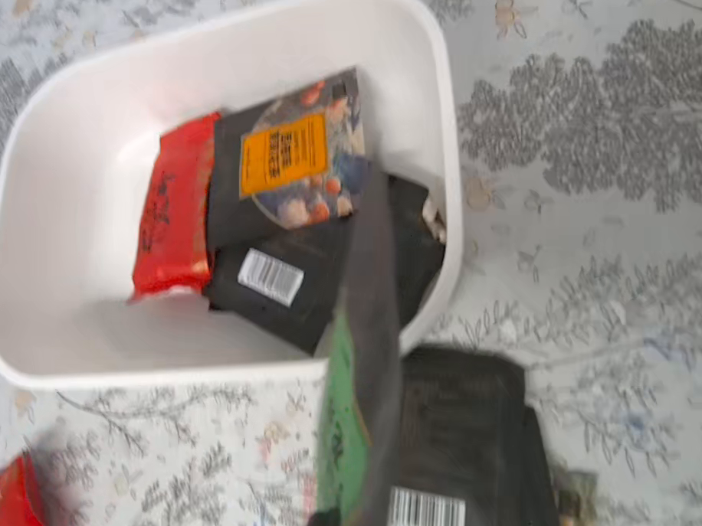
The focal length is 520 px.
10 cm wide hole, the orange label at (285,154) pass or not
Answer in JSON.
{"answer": true}
